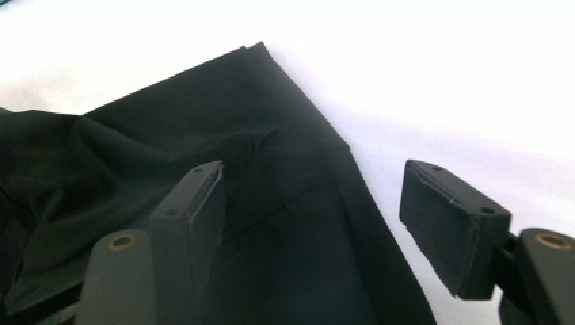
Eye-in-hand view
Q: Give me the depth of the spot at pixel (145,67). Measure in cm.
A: 25.6 cm
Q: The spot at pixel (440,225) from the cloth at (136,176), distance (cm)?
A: 16.5 cm
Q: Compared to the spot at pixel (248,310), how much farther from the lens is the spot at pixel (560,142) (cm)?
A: 4.5 cm
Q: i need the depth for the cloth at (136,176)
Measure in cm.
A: 17.8 cm
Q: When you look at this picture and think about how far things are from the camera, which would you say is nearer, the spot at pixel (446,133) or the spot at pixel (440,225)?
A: the spot at pixel (440,225)
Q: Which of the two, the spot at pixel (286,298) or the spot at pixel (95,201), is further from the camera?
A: the spot at pixel (95,201)
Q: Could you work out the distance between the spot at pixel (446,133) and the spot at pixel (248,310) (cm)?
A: 15.0 cm
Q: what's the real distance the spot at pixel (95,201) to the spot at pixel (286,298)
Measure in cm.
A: 12.8 cm
